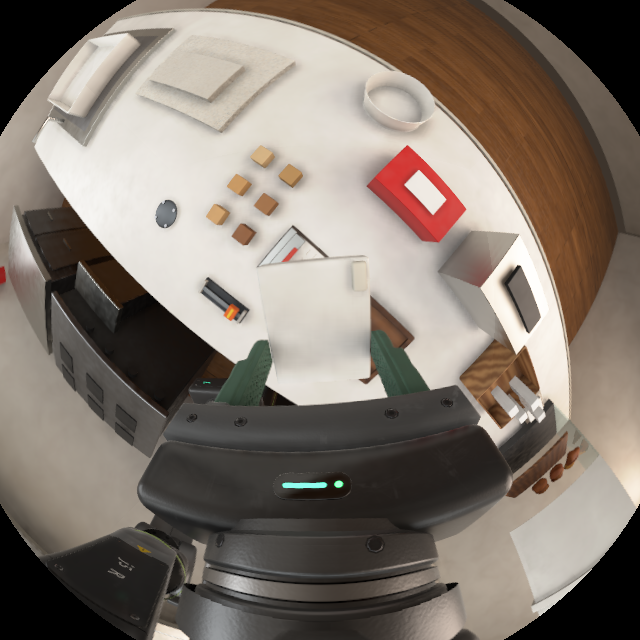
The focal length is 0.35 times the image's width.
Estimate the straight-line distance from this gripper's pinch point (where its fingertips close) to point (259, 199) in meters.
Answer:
0.432

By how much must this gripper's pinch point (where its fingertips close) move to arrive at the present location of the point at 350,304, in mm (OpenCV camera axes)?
(20, -31, -13)

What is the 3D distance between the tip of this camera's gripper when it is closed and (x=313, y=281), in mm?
49

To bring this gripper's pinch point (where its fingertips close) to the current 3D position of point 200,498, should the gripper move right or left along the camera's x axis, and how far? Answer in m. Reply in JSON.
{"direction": "left", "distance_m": 0.031}

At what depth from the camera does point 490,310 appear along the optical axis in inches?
15.41

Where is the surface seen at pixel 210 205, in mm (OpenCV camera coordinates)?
(-284, -297, 475)

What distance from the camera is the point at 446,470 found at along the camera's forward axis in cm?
4.1

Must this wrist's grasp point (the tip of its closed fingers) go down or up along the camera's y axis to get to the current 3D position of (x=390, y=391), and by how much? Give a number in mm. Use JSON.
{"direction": "down", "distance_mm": 18}

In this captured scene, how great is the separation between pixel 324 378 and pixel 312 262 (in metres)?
0.089

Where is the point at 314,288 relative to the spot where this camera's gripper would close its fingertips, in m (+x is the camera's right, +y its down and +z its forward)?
(-0.004, -0.041, -0.017)

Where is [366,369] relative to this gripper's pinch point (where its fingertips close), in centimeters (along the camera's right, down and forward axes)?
(3.6, 1.9, 0.6)

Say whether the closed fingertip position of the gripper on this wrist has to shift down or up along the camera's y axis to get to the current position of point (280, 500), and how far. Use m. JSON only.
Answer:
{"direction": "down", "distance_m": 0.022}

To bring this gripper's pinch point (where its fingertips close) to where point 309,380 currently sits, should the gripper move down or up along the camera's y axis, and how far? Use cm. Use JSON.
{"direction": "down", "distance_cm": 2.8}

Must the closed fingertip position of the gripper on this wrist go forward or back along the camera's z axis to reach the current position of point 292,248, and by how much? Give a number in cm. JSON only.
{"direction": "forward", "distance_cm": 34.8}

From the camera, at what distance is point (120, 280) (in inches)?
34.24

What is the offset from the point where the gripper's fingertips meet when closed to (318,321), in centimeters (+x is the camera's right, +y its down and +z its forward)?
(-0.1, -1.9, -0.9)

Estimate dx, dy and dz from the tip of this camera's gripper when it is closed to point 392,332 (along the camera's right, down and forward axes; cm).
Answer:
(19.6, 1.4, 41.8)

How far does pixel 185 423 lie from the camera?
6.5 cm

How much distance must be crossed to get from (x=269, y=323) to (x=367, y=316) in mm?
69
